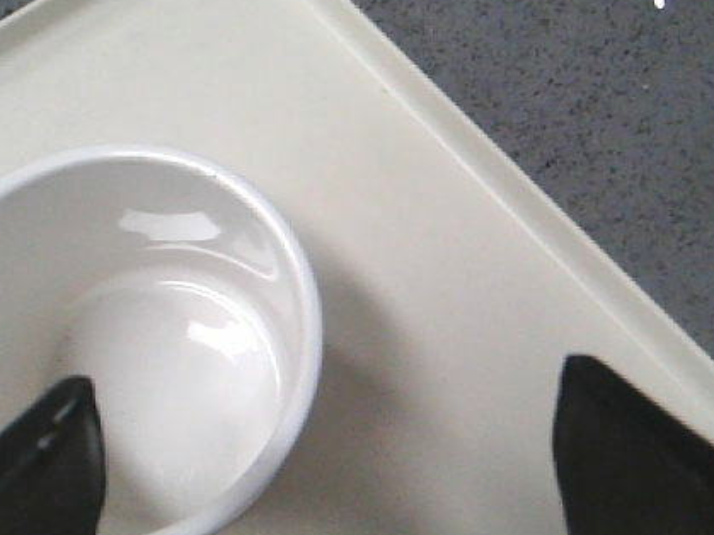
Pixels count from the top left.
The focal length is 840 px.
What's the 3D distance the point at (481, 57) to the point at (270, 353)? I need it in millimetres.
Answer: About 141 mm apart.
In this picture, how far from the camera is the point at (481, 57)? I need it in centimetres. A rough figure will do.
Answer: 32 cm.
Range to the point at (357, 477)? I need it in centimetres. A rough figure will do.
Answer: Close to 27 cm.
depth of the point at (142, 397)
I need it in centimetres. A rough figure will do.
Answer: Its depth is about 27 cm.
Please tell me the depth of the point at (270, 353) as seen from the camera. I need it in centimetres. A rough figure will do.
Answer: The camera is 28 cm from the point at (270, 353).
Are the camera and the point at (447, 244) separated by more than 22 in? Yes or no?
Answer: no
